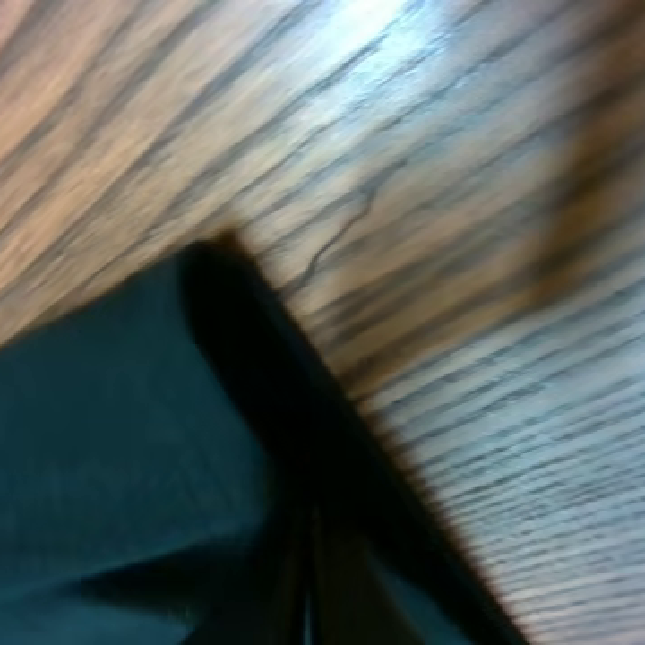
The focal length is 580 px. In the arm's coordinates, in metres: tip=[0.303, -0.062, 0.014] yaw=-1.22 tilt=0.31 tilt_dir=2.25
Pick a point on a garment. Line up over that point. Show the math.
Garment: at (133, 490)
Where the gripper would land: (337, 445)
Offset right in the image ≈ -0.047 m
Offset up in the image ≈ -0.024 m
Image right, in the arm's axes = (cos(yaw), sin(yaw)) = (cos(-1.22), sin(-1.22)) = (0.344, -0.939)
Image up, in the arm's axes = (-sin(yaw), cos(yaw)) = (0.939, 0.344)
Move = offset right × image right + offset up × image up = -0.047 × (0.344, -0.939) + (-0.024) × (0.939, 0.344) = (-0.039, 0.036) m
Goal = tip + move = (0.303, -0.062) + (-0.039, 0.036) = (0.264, -0.026) m
Distance to move = √((-0.039)² + 0.036²) = 0.053 m
Lined up to begin with (within 0.02 m)? 0.053 ≥ 0.02, so no
